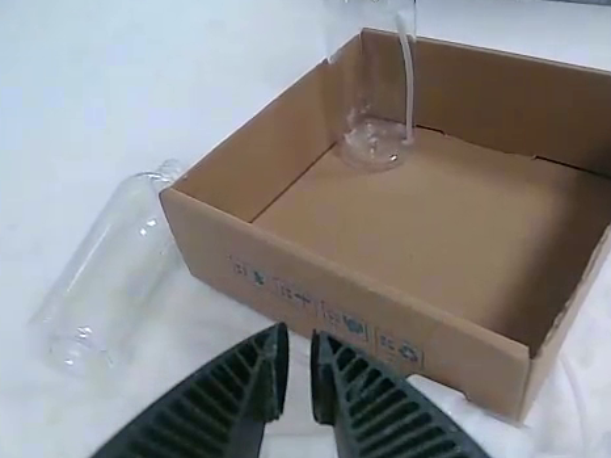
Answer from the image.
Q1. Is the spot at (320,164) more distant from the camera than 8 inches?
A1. yes

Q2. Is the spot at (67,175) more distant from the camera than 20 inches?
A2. no

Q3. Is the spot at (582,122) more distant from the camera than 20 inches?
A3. no

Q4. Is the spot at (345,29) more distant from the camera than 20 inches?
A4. no

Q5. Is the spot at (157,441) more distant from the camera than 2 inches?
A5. yes

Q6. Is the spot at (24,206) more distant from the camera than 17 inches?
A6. no

